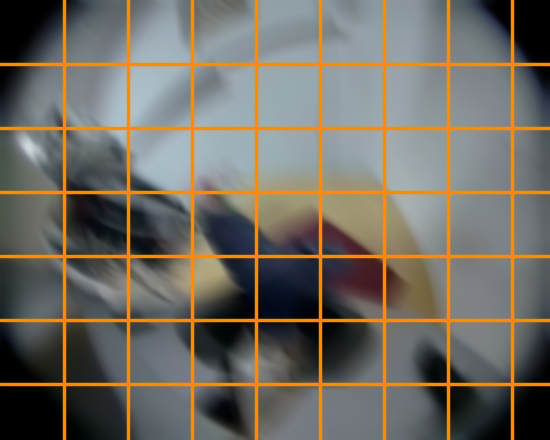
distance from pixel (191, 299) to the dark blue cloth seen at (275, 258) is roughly 6 cm
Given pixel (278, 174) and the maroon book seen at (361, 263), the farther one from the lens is pixel (278, 174).
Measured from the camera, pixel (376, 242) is 27 cm away.
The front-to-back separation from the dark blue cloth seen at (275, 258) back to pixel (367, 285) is 7 cm.
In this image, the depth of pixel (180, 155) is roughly 102 cm.
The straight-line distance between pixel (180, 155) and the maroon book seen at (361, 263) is 152 cm.
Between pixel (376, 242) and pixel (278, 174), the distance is 53 cm.
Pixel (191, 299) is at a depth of 6 cm.
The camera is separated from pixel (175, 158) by 106 cm.
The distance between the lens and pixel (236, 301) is 7 cm.
